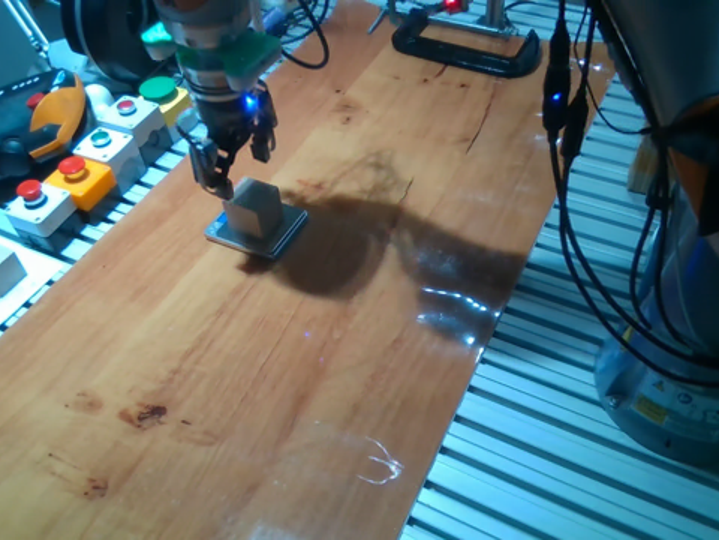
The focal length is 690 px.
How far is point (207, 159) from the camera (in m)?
0.861
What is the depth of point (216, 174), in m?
0.902
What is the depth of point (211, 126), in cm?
85.8
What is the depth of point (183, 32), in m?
0.739
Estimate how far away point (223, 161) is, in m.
0.896
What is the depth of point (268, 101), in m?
0.929
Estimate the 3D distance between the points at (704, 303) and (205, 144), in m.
0.601
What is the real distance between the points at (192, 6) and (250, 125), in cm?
21.1
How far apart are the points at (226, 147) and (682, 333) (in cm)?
58.5
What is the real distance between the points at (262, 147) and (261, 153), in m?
0.014
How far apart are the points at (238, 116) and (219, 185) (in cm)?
10.9
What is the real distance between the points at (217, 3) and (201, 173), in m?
0.243
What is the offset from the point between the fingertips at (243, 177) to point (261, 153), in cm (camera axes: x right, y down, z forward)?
2.3, -3.6, 1.5
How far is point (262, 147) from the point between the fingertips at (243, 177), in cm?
5.1
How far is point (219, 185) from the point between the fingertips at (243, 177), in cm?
6.3
